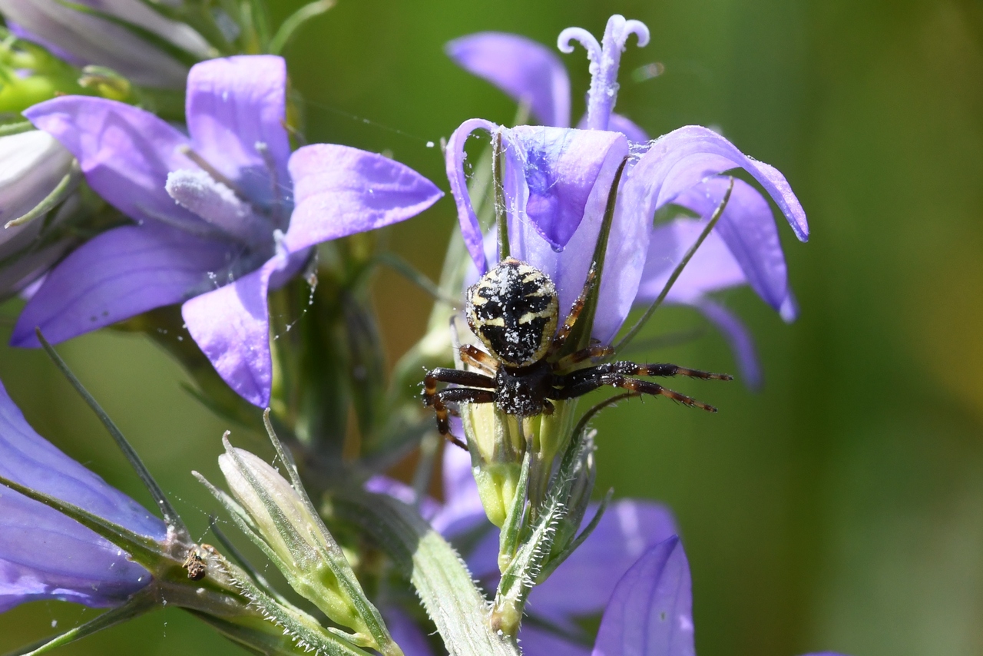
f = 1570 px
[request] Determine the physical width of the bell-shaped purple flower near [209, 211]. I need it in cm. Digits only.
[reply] 1.9
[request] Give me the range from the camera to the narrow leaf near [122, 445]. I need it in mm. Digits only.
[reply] 66
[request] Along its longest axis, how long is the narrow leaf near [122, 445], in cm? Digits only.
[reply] 1.1
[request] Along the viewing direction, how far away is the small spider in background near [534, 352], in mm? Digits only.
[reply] 71
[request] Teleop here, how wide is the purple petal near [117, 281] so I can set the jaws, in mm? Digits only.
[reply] 4
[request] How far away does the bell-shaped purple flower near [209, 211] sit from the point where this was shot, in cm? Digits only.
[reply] 7.7
